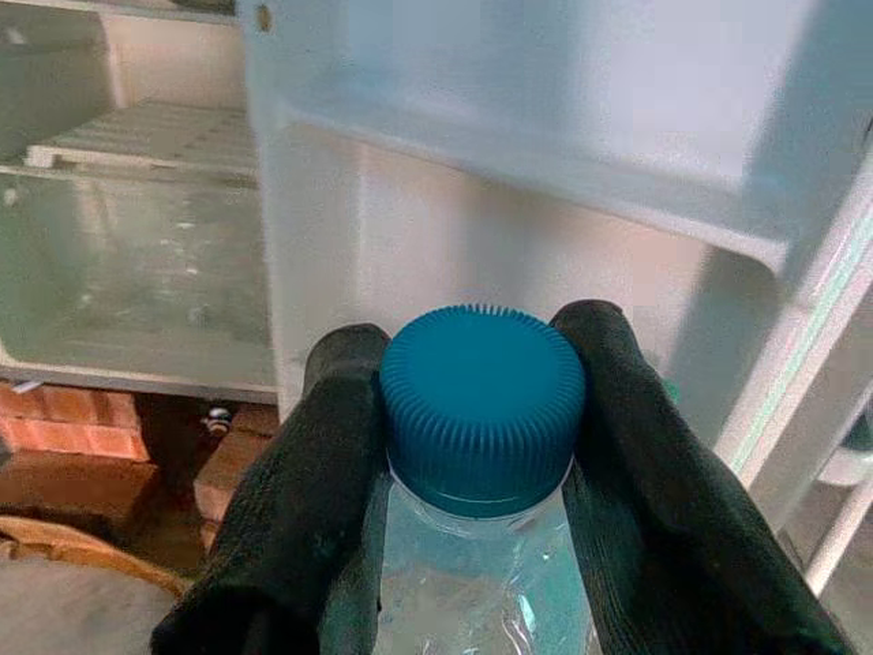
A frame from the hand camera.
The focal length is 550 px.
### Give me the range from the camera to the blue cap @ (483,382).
Roughly 7.7 centimetres from the viewpoint.

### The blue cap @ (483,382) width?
Close to 2.6 centimetres.

